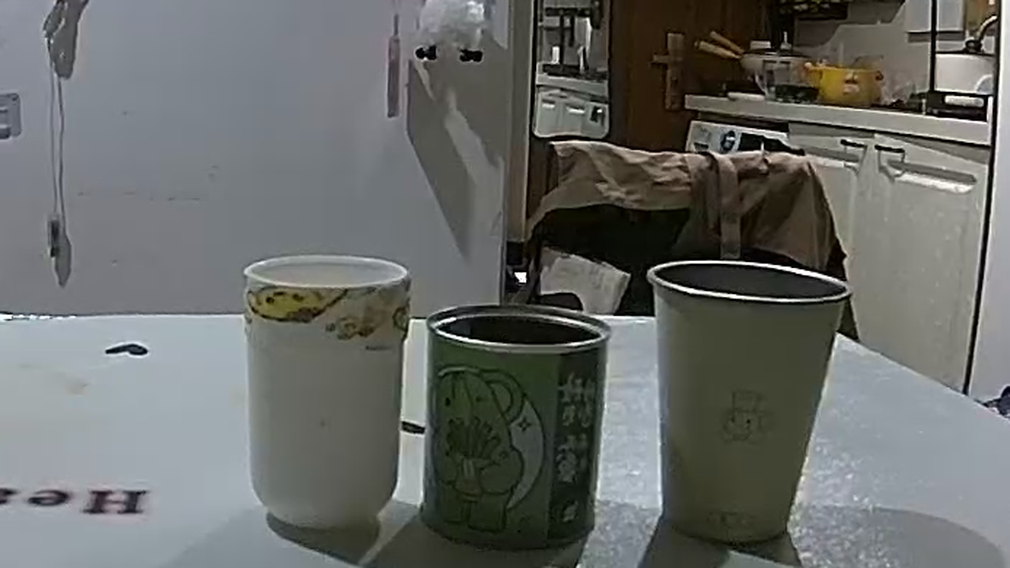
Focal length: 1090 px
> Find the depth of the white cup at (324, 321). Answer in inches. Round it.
16in
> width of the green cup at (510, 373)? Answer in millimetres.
67mm
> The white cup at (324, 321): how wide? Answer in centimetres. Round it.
6cm
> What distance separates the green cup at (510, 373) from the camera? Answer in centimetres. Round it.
40cm
